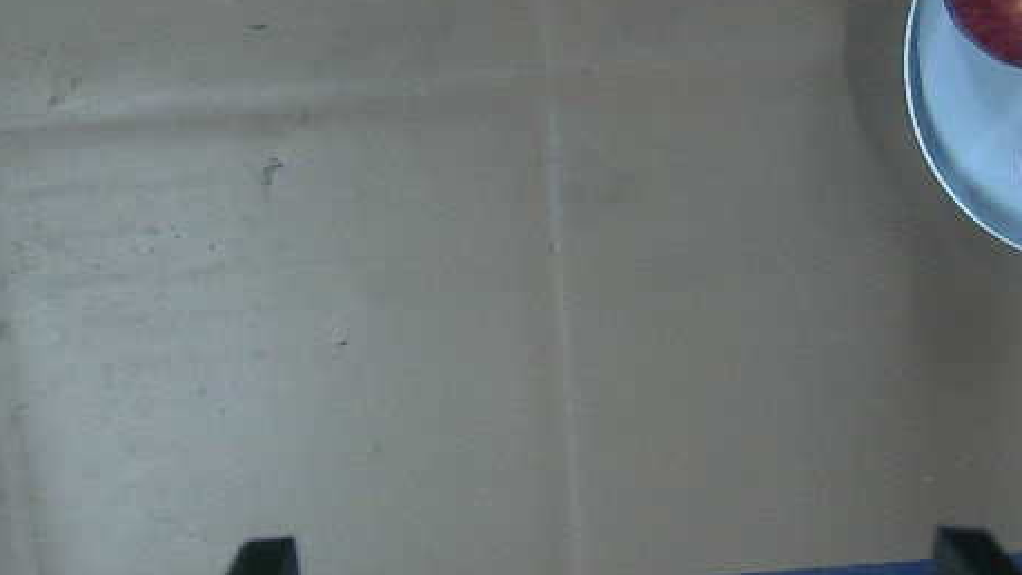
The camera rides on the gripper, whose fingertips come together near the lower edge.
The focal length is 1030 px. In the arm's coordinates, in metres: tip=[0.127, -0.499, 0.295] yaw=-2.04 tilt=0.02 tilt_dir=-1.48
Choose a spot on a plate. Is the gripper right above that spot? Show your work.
Plate: pixel (951, 161)
Spot straight below the gripper: (554, 261)
Gap right in the picture ≈ 0.171 m
Gap up in the picture ≈ 0.041 m
Picture right, in the arm's axes = (cos(yaw), sin(yaw)) = (cos(-2.04), sin(-2.04)) = (-0.452, -0.892)
Picture up, in the arm's axes = (-sin(yaw), cos(yaw)) = (0.892, -0.452)
Move = gap right × picture right + gap up × picture up = 0.171 × (-0.452, -0.892) + 0.041 × (0.892, -0.452) = (-0.041, -0.171) m
Target = tip + move = (0.127, -0.499) + (-0.041, -0.171) = (0.086, -0.670) m
Distance to move = √((-0.041)² + (-0.171)²) = 0.176 m
Lined up (within 0.02 m)? 0.176 ≥ 0.02, so no
